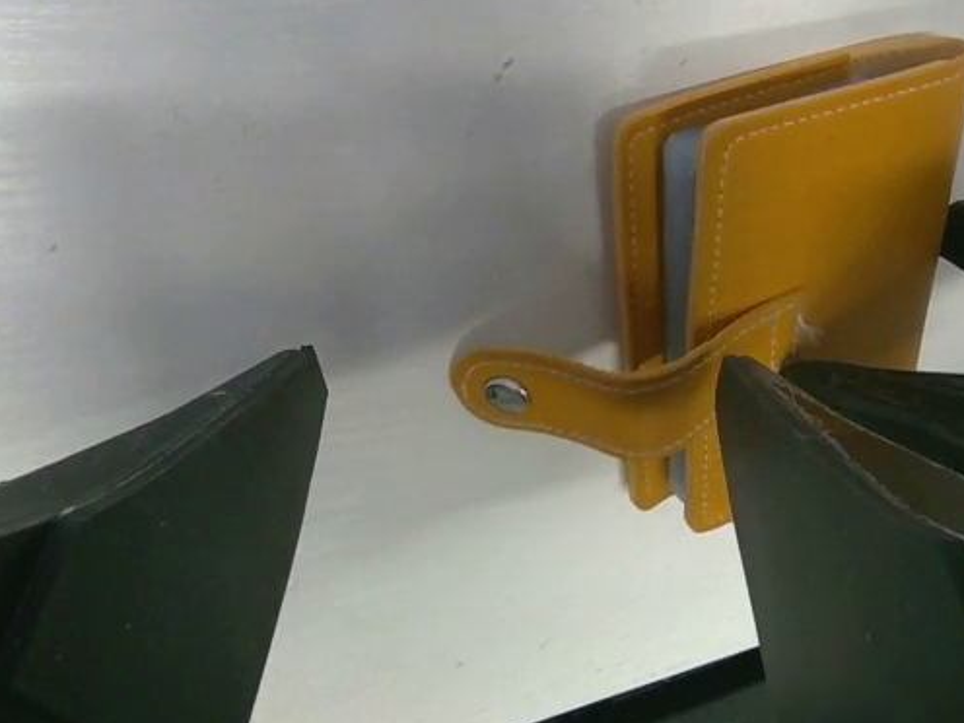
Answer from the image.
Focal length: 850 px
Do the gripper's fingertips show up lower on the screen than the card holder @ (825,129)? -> yes
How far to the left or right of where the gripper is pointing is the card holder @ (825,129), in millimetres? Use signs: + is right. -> +56
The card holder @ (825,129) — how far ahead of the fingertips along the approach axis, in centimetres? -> 4.0
